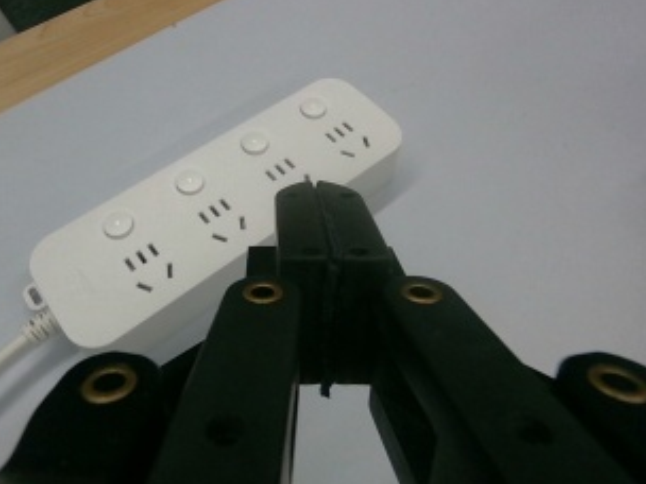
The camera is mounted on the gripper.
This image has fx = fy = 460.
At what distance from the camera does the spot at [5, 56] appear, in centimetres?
About 34.1 centimetres.

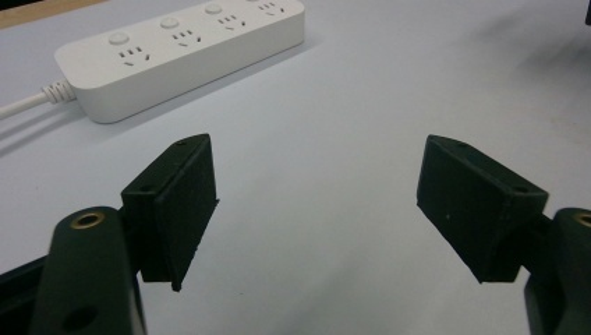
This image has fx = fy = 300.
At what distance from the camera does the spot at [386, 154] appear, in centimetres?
About 20.9 centimetres.

